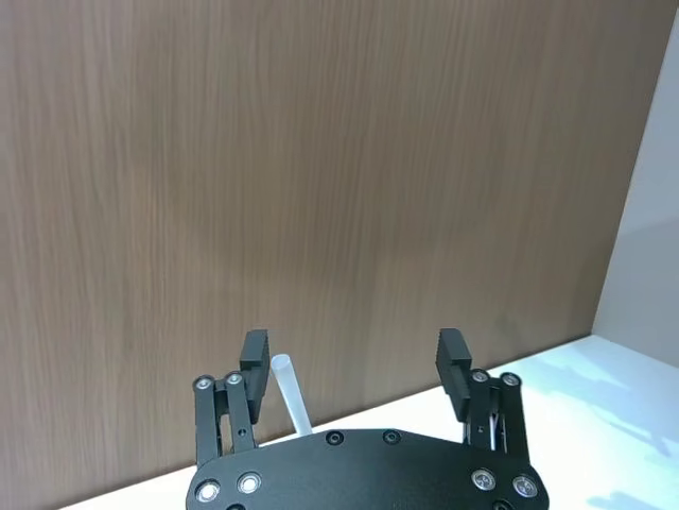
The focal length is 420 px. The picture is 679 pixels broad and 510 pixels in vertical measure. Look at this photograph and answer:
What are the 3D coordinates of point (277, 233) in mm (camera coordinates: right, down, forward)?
(-54, -23, 360)

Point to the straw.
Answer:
(288, 391)

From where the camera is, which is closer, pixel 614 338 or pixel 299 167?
pixel 299 167

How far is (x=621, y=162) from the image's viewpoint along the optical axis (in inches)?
26.25

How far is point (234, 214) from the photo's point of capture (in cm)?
33.4

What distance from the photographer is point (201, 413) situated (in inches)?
5.31

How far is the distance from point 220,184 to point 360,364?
0.249 metres

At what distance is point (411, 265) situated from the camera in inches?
18.16

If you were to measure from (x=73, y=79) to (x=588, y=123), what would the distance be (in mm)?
617

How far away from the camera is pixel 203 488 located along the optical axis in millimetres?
101

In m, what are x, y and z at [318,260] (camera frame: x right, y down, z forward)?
(-0.020, 0.001, 0.391)

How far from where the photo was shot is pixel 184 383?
349mm

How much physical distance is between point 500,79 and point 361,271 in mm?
267

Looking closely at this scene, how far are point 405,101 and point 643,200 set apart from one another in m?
0.538

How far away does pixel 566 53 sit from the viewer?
20.32 inches

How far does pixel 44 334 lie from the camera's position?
0.282 meters

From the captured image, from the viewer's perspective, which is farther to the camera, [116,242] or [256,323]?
[256,323]

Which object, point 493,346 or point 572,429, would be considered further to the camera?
point 493,346
